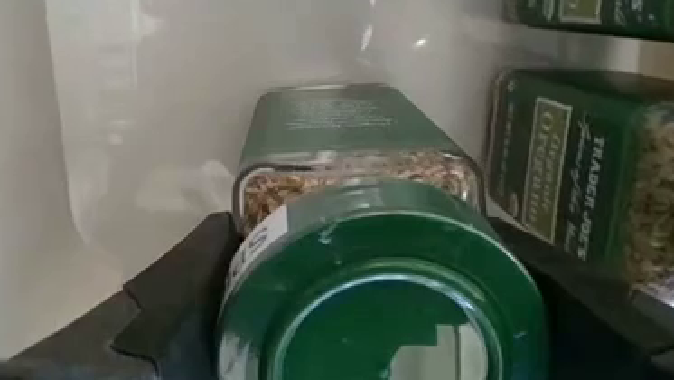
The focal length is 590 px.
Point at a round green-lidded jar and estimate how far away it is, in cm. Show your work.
Position in the image: (382, 357)
Edge pixels: (219, 322), (544, 322)
Size in the image = 544 - 219 = 325 px
Real size ~ 4.2 cm
Distance = focal length * real size / size in the image = 590 * 4.2 / 325 = 7.6 cm
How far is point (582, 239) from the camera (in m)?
0.122
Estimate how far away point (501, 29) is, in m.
0.177
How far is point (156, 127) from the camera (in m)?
0.174
